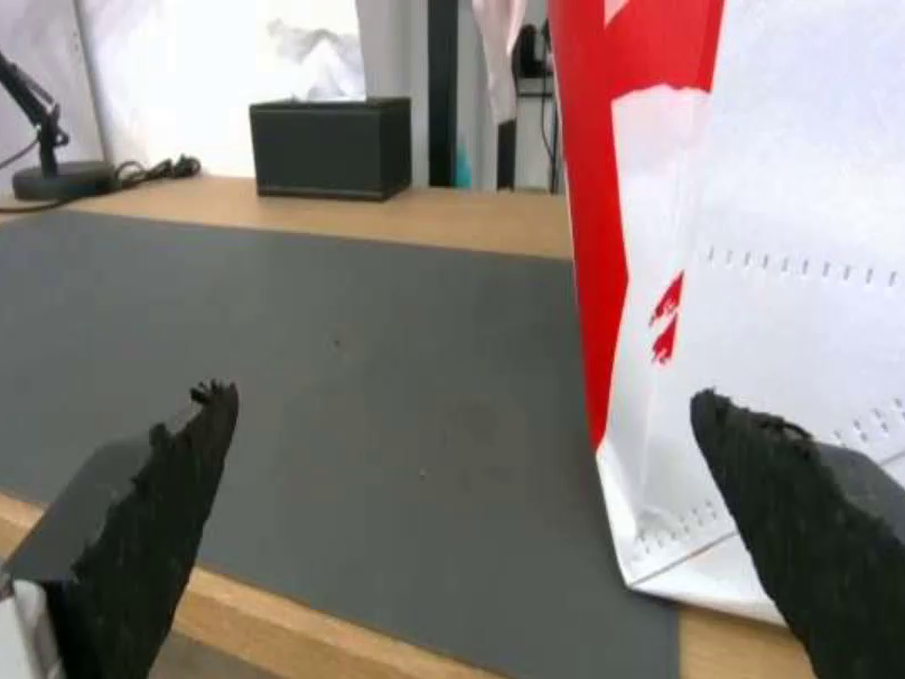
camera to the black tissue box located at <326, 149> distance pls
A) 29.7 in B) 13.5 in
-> A) 29.7 in
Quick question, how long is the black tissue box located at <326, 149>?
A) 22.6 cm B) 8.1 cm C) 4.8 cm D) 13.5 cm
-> A) 22.6 cm
